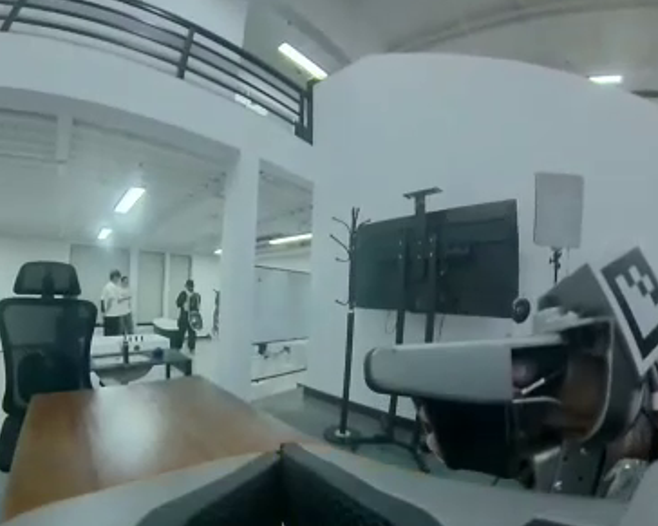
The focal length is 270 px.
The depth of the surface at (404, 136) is 2544 millimetres.
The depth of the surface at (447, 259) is 1801 millimetres.
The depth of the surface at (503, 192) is 1986 millimetres.
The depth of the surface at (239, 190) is 2326 millimetres.
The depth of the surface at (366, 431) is 2050 millimetres.
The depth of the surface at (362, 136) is 2828 millimetres.
